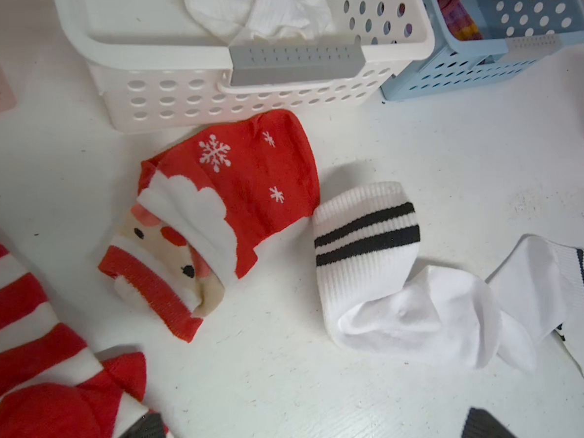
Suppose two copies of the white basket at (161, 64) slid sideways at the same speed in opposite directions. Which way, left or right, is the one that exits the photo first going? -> left
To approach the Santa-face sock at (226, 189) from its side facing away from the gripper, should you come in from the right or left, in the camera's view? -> left
